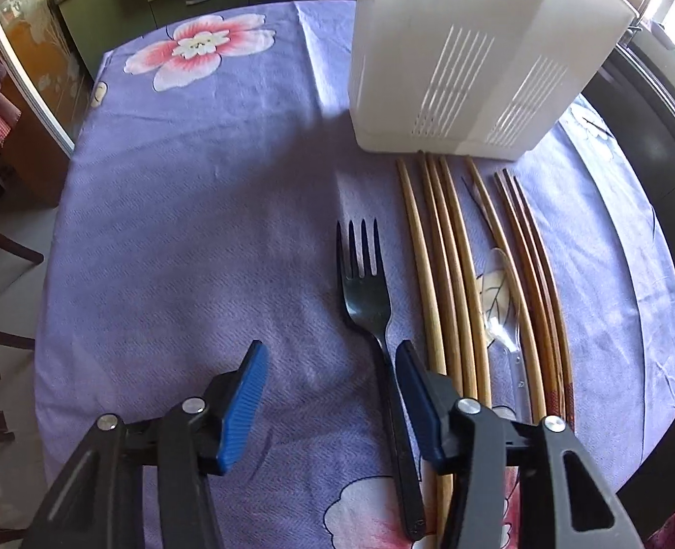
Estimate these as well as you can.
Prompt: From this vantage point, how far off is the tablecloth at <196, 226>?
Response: Approximately 6.0 in.

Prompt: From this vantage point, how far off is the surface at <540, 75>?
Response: Approximately 4.2 in.

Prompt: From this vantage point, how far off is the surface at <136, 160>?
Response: Approximately 6.5 in.

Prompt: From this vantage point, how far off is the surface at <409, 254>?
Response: Approximately 6.2 in.

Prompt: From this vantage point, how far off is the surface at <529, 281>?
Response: Approximately 6.2 in.

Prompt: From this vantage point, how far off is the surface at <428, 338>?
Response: Approximately 5.6 in.

